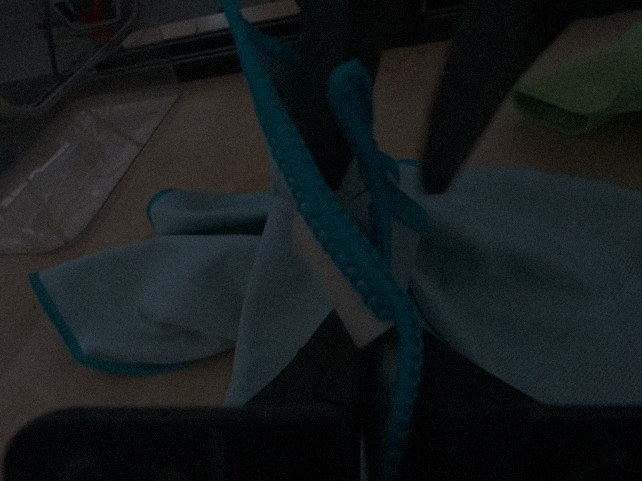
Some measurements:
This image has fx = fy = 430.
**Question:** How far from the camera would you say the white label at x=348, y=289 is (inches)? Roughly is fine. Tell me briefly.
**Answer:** Roughly 3 in from the viewpoint.

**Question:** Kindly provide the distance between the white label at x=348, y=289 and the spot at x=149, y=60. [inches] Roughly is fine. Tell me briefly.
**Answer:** Approximately 18 in.

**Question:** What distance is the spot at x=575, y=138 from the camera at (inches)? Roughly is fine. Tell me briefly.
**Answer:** Approximately 10 in.

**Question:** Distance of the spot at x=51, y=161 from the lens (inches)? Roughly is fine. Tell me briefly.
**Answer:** About 16 in.

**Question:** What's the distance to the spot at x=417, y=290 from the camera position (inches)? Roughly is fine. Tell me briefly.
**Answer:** About 7 in from the camera.

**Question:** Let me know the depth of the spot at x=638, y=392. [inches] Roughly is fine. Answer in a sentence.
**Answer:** I'd say 6 in.

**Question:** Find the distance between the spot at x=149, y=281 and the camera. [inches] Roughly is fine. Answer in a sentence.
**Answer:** It's roughly 9 in from the lens.

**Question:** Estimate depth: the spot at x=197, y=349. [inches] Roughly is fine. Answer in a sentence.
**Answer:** The depth is 8 in.

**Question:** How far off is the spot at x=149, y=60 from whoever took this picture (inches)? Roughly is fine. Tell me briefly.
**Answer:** Estimated at 18 in.

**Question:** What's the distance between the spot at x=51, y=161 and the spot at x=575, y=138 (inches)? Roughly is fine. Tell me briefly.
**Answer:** About 17 in.

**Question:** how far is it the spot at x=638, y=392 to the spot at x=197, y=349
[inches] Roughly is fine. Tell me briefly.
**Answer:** approx 7 in

